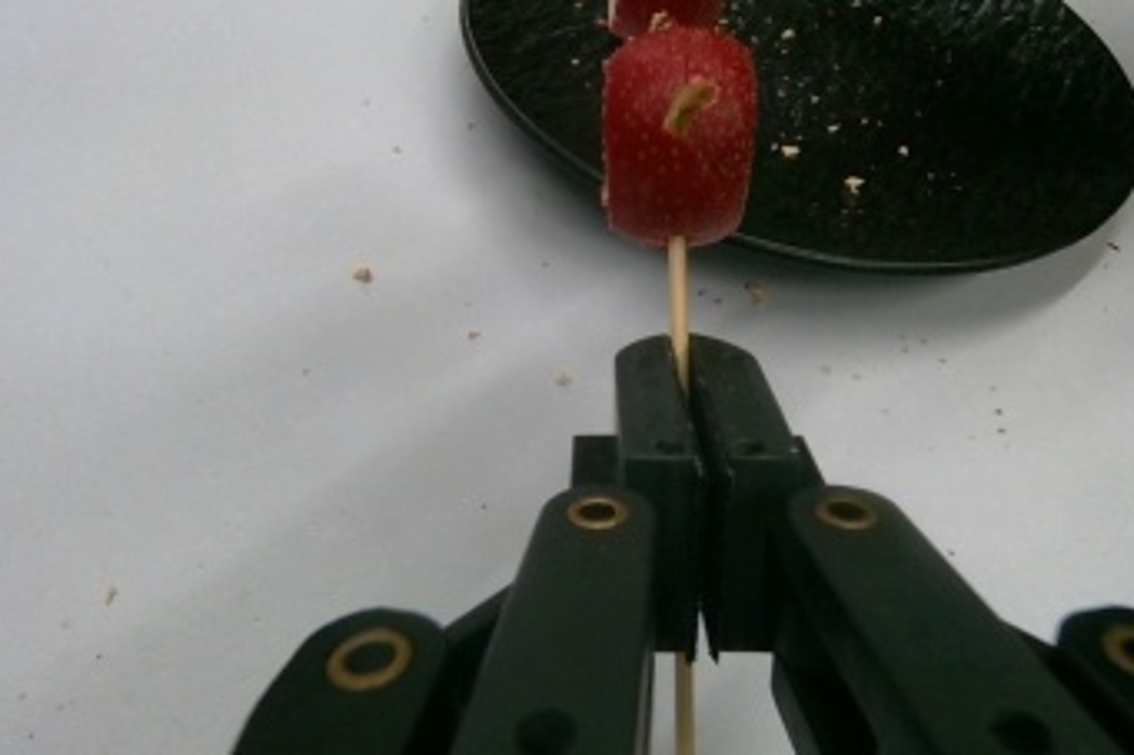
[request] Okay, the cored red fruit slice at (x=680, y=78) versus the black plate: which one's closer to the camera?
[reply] The cored red fruit slice.
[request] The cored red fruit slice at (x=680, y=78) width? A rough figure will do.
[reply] 0.02m.
